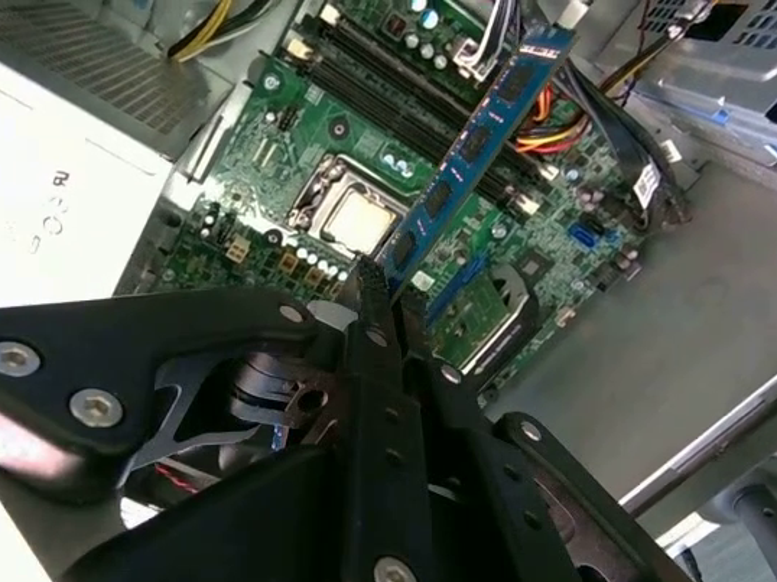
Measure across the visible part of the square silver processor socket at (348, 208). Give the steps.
Real size ~ 4.5 cm
Endpoints: (328, 241), (370, 175)
Size in pixels = sqrt((370 - 328)**2 + (241 - 175)**2) = 78 px
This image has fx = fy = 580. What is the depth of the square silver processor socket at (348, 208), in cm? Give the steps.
Distance from the camera = focal length * real size / size in pixels = 580 * 4.5 / 78 = 33.5 cm
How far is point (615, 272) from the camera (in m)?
0.350
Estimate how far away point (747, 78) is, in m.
0.200
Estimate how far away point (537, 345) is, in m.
0.390
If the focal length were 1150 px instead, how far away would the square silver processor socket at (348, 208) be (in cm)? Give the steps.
Distance from the camera = focal length * real size / size in pixels = 1150 * 4.5 / 78 = 66.3 cm
